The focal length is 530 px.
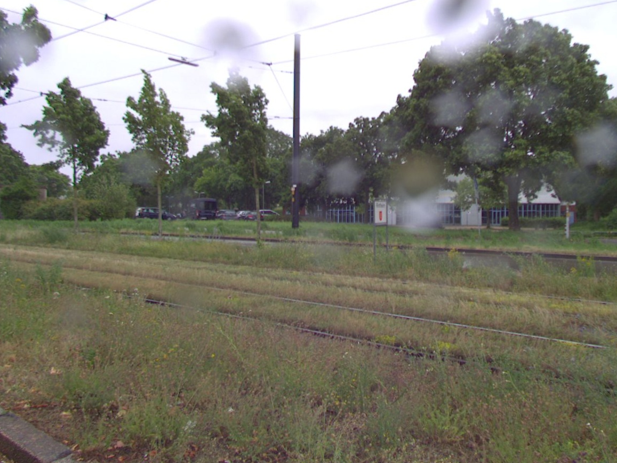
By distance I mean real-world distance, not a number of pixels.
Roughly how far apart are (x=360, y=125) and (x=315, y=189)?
935 cm

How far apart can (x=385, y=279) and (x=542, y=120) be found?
64.7 ft

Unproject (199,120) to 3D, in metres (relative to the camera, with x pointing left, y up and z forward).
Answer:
(3.75, 3.71, 18.26)

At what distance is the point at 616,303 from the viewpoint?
27.1 ft

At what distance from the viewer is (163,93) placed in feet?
66.7

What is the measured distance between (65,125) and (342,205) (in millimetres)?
34367

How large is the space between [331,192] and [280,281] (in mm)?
36303

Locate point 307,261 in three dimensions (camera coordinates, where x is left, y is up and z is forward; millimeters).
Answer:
(25, -750, 14078)

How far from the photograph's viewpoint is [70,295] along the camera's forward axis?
9109 mm

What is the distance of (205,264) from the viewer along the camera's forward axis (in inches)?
575

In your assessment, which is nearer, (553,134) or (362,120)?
(553,134)

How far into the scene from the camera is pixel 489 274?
10926mm

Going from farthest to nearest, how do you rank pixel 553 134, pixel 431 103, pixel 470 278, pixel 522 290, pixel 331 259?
1. pixel 431 103
2. pixel 553 134
3. pixel 331 259
4. pixel 470 278
5. pixel 522 290

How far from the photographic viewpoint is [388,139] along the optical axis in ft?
131

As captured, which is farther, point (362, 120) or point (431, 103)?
point (362, 120)

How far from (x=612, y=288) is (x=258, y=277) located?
7.00m

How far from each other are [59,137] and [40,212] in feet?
79.2

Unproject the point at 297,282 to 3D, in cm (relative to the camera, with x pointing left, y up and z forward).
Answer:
(23, -103, 1129)

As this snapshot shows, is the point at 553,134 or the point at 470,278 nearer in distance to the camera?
the point at 470,278

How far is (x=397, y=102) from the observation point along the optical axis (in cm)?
3586

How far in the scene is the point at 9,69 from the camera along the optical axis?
7.67 m

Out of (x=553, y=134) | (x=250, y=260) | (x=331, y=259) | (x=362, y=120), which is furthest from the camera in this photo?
(x=362, y=120)

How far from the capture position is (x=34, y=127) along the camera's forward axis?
23.7 metres
